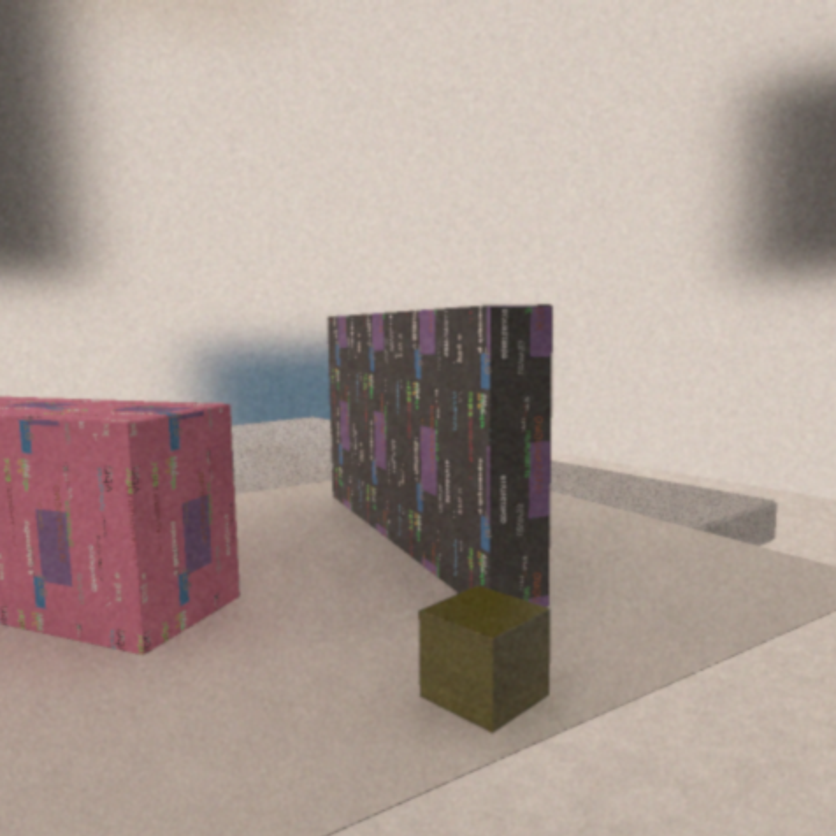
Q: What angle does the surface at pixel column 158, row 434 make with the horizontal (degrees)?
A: 90°
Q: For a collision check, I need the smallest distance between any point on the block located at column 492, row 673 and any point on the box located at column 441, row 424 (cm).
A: 4.1 centimetres
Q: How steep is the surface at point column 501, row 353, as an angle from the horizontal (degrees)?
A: 90°
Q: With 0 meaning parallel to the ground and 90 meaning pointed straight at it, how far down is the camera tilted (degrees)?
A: 8°
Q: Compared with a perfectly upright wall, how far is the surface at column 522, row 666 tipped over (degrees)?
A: 0°
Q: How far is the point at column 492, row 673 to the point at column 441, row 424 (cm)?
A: 13.7 centimetres
